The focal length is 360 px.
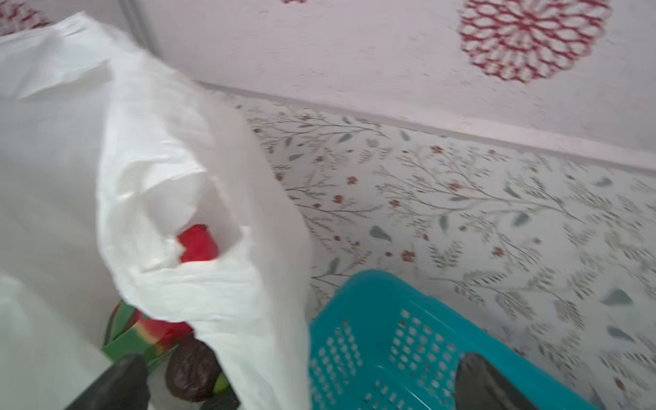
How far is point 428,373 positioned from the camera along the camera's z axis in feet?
1.145

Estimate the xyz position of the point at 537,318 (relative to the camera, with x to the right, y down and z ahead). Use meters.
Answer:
(0.221, 0.110, 0.411)

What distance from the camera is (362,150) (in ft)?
1.926

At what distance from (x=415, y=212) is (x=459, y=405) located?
415 millimetres

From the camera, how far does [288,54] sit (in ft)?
2.133

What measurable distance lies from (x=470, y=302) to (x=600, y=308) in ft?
0.426

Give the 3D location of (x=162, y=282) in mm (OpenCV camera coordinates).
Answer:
(-88, 38, 188)

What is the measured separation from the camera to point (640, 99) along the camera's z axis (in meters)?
0.497

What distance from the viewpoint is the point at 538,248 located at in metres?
0.461

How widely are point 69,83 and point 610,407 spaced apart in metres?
0.536

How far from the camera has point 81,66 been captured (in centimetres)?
25.5

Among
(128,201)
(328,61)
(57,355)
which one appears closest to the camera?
(128,201)

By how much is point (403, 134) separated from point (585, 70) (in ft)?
0.834

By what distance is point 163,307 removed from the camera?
0.640 feet

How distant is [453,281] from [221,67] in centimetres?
59.5

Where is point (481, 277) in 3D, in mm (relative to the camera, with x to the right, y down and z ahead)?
(178, 77, 444)

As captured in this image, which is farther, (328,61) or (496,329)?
(328,61)

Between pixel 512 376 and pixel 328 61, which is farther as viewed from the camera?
pixel 328 61

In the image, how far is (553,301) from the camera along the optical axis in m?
0.422

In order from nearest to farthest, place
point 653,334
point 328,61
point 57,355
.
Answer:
1. point 57,355
2. point 653,334
3. point 328,61

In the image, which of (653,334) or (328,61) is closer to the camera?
(653,334)

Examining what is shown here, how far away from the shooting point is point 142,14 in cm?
71.1

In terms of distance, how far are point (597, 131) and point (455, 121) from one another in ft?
0.634
